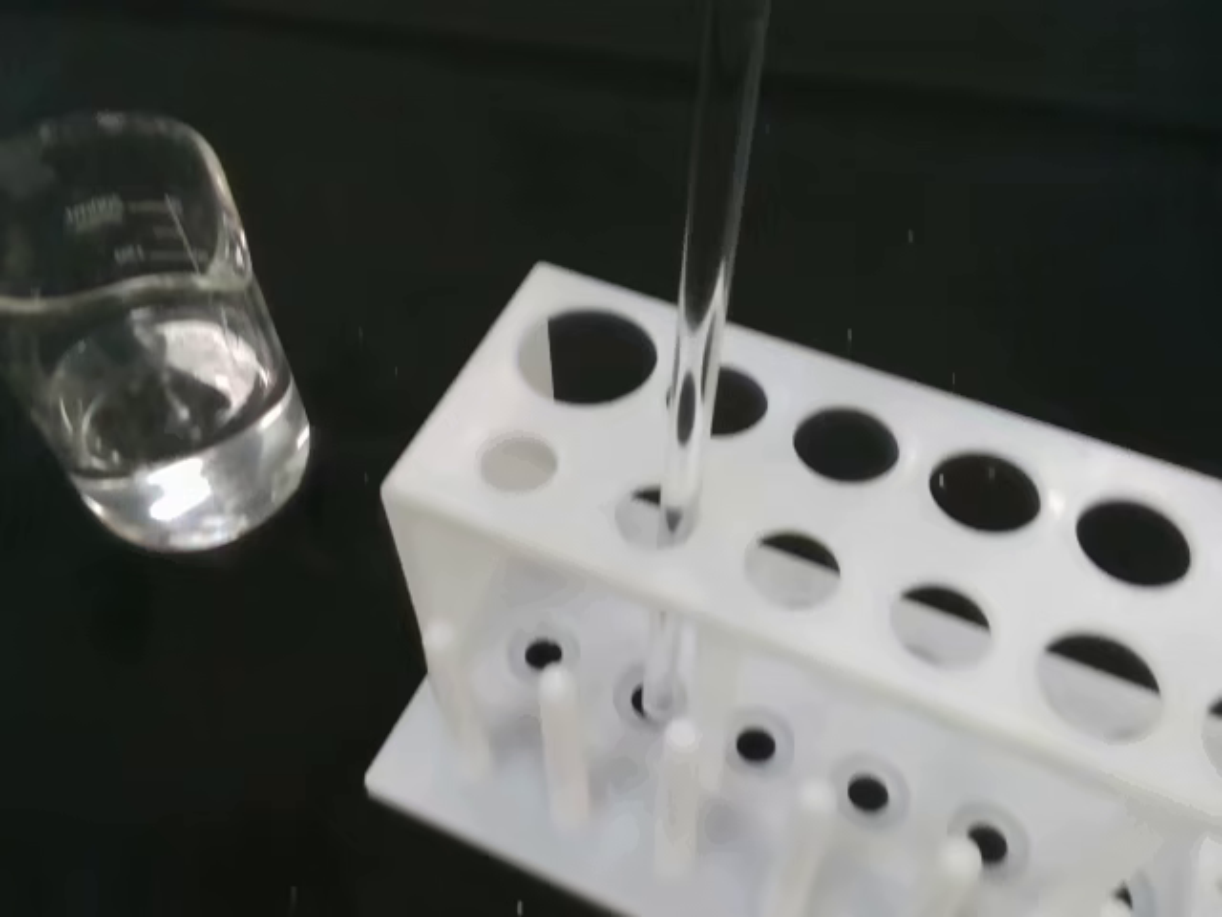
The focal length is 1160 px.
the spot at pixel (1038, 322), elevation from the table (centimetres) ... 0
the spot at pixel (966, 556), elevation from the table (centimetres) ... 9
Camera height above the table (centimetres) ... 28
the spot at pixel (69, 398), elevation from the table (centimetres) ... 6
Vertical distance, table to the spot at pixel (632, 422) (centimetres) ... 9
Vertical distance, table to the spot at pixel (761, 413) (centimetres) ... 8
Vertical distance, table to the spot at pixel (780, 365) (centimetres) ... 9
